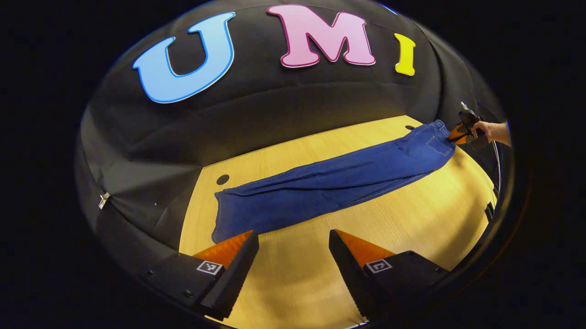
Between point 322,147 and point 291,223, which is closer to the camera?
point 291,223

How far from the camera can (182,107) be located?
0.30 m

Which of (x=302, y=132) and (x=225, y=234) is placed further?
(x=302, y=132)

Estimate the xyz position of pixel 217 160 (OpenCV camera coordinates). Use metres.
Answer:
(-0.330, -0.035, 0.558)

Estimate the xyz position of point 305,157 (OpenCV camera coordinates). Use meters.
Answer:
(0.031, -0.037, 0.495)

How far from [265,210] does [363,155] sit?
34.6 cm

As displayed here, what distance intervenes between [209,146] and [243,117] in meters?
0.19

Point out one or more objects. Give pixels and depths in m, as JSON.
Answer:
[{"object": "wooden table", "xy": [412, 214], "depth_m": 0.243}]

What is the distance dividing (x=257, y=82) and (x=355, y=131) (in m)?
0.44

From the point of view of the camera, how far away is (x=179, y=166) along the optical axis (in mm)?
478

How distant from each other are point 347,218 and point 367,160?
0.731 ft

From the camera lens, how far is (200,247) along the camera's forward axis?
0.871 feet

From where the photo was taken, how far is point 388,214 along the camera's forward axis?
266mm

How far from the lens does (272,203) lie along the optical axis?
0.36 m

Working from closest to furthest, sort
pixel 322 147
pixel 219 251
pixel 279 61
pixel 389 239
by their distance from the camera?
1. pixel 219 251
2. pixel 389 239
3. pixel 279 61
4. pixel 322 147

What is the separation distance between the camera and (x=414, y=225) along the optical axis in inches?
8.66

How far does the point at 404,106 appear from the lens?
21.70 inches

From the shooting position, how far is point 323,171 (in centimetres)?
41.7
